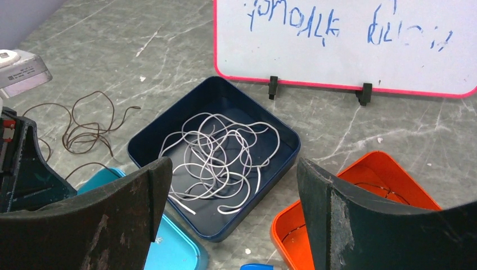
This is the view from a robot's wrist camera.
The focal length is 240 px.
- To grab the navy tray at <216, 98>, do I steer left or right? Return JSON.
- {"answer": "left"}
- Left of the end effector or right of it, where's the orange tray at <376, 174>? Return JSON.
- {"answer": "right"}
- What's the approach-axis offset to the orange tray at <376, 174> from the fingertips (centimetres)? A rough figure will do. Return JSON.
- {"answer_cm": 10}
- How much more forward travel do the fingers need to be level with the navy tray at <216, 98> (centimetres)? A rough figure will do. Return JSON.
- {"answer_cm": 25}
